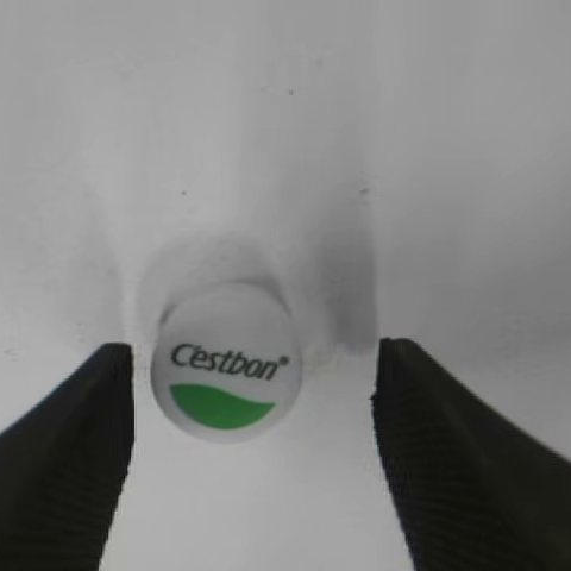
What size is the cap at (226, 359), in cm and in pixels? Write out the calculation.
True size: about 3.1 cm
Opposite edges: (226, 278), (226, 440)
Size in pixels = 440 - 278 = 162 px
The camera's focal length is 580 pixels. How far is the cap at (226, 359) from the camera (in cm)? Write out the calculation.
Distance from the camera = focal length * true size / size in pixels = 580 * 3.1 / 162 = 11.1 cm
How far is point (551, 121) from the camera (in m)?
0.107
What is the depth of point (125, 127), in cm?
10.7
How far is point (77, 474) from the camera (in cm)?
8.7
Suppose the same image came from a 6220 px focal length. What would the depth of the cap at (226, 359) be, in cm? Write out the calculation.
Distance from the camera = focal length * true size / size in pixels = 6220 * 3.1 / 162 = 119.0 cm
